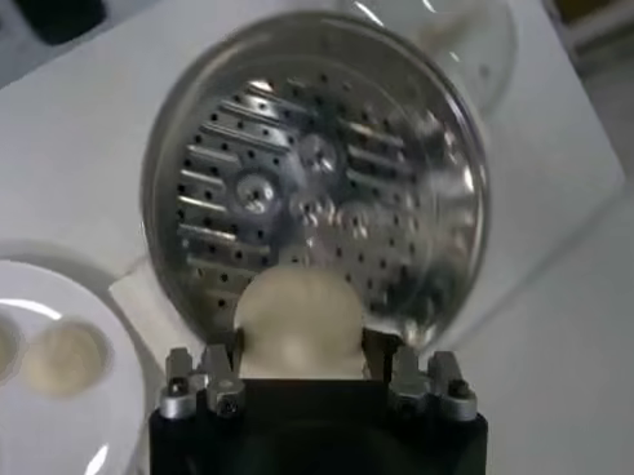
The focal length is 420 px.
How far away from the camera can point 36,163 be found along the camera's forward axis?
44.2 cm

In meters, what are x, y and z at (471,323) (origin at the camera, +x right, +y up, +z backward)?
(0.224, -0.125, -0.634)

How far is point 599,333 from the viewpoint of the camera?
1.877ft

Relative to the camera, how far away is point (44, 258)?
44.5cm

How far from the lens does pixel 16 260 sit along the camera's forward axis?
1.426ft

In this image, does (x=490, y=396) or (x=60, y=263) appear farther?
(x=490, y=396)

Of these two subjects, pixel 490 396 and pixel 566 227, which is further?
pixel 566 227

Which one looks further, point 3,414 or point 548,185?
point 548,185

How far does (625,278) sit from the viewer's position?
0.65 metres

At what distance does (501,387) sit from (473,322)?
10.2 centimetres

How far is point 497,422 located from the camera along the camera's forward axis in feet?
1.74

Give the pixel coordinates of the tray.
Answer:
[318,194]

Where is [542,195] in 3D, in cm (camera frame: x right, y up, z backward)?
(34.1, 6.4, -66.8)

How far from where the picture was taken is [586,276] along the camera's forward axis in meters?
0.69

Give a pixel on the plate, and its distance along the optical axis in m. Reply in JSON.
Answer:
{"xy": [118, 386], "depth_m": 0.454}

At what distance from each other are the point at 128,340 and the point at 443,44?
564 millimetres

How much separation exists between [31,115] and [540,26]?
704 mm

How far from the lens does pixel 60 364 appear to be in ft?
1.47

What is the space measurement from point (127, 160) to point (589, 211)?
68.7 cm
